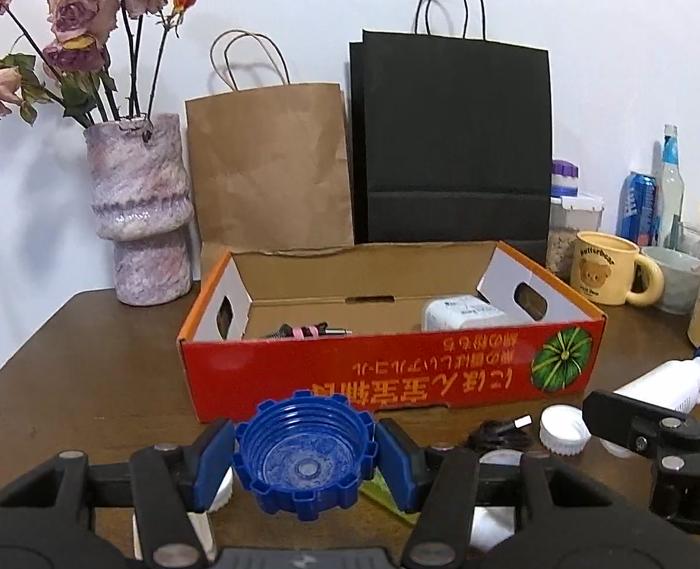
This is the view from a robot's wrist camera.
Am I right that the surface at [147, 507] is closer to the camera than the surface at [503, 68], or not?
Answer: Yes
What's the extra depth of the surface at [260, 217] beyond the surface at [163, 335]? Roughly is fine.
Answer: 10 cm
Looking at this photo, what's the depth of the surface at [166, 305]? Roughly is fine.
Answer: 53 cm
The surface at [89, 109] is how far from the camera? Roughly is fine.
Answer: 43 cm
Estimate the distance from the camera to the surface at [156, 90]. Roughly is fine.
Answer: 54 cm
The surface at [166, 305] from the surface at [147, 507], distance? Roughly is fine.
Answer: 50 cm
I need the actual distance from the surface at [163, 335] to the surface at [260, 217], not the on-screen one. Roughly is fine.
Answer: 20 cm
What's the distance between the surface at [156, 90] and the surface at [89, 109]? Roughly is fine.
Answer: 13 cm
